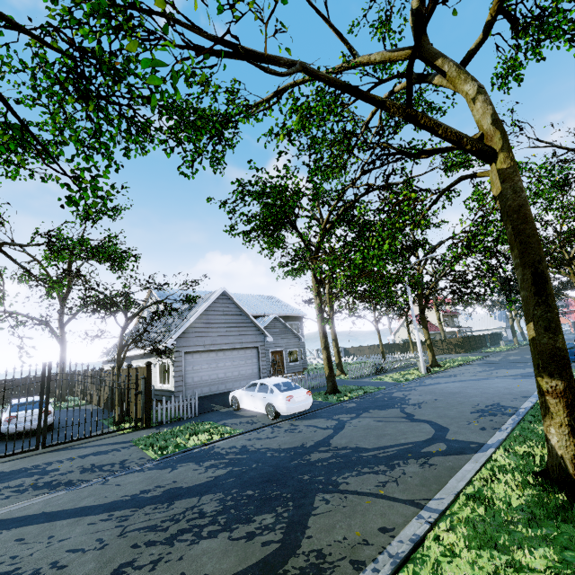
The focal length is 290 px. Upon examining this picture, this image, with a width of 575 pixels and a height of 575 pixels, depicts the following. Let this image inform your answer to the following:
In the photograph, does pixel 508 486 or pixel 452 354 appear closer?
pixel 508 486

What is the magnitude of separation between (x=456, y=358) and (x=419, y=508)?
31.6 metres

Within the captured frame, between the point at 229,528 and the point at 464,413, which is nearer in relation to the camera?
the point at 229,528

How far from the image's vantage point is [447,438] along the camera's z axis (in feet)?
25.2

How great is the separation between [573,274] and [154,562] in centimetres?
3201

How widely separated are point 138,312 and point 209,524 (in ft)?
38.9

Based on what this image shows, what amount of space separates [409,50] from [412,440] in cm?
1014

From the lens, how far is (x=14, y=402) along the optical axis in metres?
12.5

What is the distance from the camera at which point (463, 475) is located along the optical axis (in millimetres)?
5648

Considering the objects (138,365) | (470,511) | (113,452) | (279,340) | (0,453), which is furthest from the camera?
(279,340)

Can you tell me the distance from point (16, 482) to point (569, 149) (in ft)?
184

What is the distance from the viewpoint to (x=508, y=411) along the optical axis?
9789mm

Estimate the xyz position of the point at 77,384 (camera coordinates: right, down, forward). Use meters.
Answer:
(-19.07, 8.78, 26.14)

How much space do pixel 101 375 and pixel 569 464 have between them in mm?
22381

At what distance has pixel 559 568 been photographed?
10.4ft

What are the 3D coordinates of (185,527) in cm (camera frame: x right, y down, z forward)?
(-168, 396, 474)

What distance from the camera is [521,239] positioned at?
210 inches

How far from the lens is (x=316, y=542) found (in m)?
4.09

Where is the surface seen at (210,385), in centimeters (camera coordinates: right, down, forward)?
(-432, 553, 1616)

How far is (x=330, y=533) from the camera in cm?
426

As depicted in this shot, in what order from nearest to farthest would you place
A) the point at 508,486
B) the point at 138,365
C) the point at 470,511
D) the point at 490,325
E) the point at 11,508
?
the point at 470,511 < the point at 508,486 < the point at 11,508 < the point at 138,365 < the point at 490,325

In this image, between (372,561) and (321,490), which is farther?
(321,490)

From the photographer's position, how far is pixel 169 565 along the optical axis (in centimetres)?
391
